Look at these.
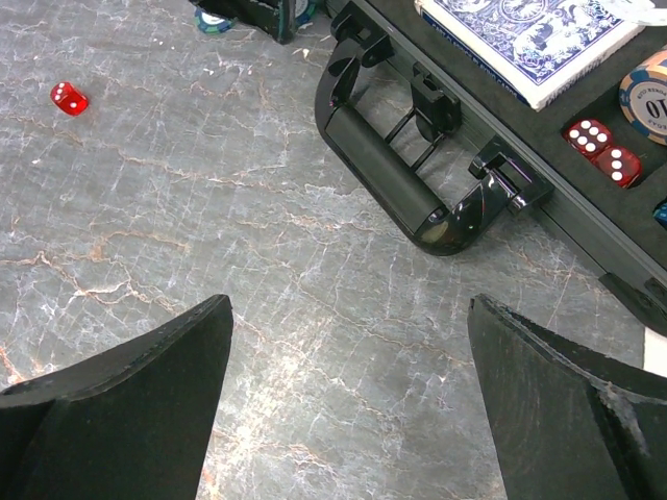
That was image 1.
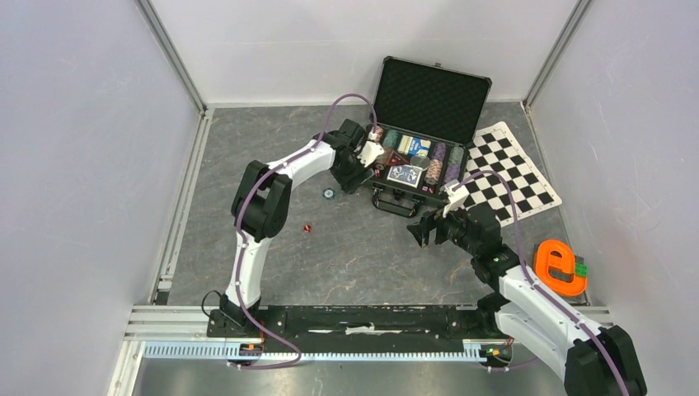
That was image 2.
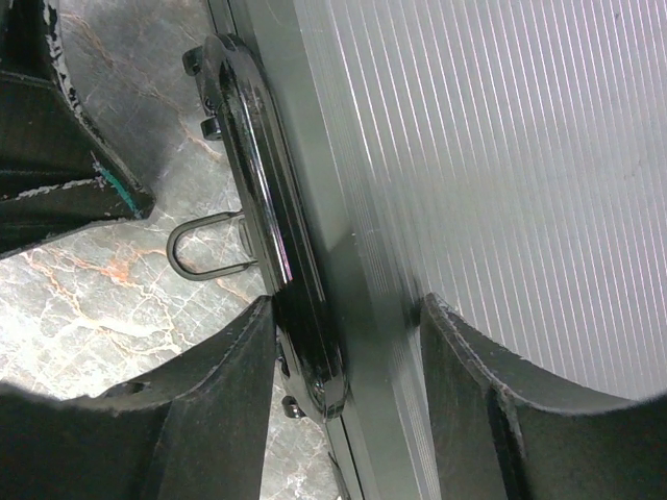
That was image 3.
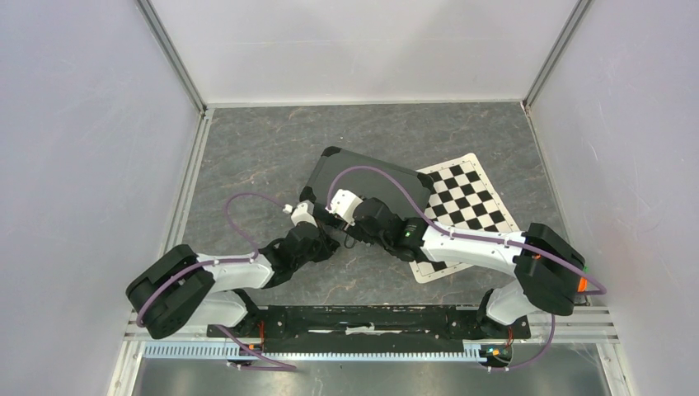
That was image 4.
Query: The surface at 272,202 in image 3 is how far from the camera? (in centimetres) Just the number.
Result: 13.7
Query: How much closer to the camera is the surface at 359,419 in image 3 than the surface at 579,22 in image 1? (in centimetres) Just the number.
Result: 5.1
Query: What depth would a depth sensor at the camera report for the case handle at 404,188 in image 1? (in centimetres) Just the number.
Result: 23.9
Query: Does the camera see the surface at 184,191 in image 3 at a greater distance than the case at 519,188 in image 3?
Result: Yes.
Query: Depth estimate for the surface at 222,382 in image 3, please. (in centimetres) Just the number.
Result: 8.0
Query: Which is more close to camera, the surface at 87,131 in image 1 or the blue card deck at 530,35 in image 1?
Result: blue card deck at 530,35 in image 1
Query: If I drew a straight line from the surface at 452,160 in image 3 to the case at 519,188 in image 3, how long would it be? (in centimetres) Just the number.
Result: 3.0
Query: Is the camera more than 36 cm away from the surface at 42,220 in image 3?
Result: No.
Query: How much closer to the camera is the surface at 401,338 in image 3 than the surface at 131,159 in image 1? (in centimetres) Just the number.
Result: 18.0
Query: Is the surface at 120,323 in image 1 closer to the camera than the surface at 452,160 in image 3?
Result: No.
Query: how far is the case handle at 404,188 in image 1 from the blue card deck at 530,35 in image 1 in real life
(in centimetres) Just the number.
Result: 9.3
